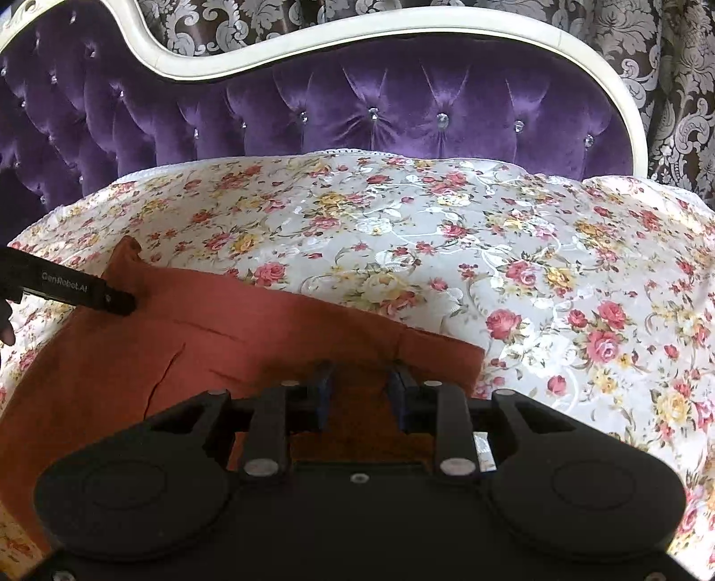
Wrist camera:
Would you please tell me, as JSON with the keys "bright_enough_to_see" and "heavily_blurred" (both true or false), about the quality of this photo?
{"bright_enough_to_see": true, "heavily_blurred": false}

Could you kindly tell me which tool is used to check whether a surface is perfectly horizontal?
A spirit level

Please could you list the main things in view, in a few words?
Headboard, patterned curtain, floral bedding, reddish-brown cloth, black grippers

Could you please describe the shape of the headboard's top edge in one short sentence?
The top edge is a smooth, wavy curve that dips and then arches.

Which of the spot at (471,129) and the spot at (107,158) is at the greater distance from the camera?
spot at (107,158)

